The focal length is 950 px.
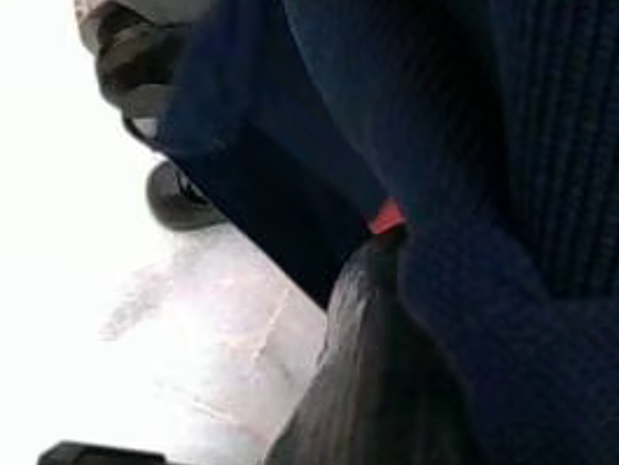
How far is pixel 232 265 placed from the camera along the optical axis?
0.773 m

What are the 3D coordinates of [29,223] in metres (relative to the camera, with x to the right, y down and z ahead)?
(-0.225, -0.005, 0.808)

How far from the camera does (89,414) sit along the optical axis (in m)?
0.761

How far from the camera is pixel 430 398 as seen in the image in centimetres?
6.0

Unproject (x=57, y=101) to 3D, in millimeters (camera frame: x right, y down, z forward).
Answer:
(-206, -106, 831)

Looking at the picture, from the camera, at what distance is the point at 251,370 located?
0.753 metres

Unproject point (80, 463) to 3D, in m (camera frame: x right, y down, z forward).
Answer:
(-0.096, 0.099, 0.406)

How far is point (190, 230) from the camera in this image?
774mm

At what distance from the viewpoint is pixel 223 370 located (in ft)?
2.476

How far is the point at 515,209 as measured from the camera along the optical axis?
60 millimetres

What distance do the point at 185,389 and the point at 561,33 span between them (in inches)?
28.29

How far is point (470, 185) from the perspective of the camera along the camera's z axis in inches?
2.45

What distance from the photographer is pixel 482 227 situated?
60mm
